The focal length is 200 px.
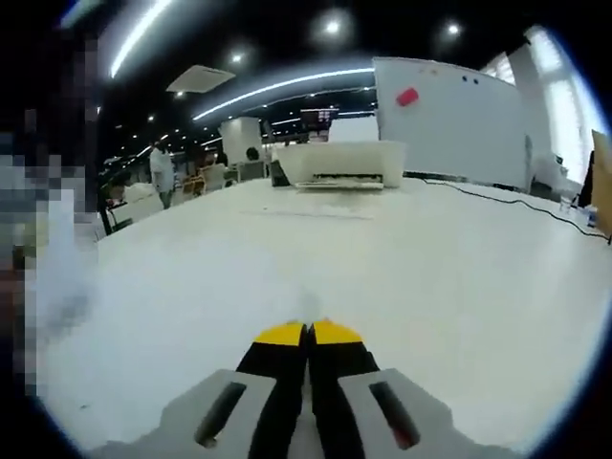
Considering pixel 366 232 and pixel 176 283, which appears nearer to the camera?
pixel 176 283

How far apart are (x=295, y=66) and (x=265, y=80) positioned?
0.710 metres

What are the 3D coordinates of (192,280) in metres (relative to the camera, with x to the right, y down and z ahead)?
(-0.128, 0.054, 0.198)

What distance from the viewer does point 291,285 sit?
0.183 meters

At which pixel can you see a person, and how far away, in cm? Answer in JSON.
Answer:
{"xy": [163, 170], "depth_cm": 185.7}

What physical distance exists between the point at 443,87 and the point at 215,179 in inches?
136.65

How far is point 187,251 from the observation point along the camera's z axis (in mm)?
275

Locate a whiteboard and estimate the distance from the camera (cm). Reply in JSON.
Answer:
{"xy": [450, 120], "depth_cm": 63.8}

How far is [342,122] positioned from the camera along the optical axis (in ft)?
2.680

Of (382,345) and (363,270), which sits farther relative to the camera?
(363,270)

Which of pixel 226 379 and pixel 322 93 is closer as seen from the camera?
pixel 226 379

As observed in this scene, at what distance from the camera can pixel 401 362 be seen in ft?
0.302

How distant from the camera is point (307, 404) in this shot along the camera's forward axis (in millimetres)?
76

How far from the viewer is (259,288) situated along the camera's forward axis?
18.2cm

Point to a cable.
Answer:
(518, 201)

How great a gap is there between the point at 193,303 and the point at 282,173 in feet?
2.094

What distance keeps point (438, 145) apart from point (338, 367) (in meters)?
0.978

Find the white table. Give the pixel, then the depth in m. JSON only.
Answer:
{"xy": [430, 276], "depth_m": 0.165}

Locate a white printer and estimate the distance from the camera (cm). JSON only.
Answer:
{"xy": [342, 163], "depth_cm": 61.7}

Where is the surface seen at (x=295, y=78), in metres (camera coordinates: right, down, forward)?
(-0.228, -3.005, 3.101)

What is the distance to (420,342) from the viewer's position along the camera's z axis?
4.01 inches

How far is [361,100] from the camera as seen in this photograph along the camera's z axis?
443.6cm
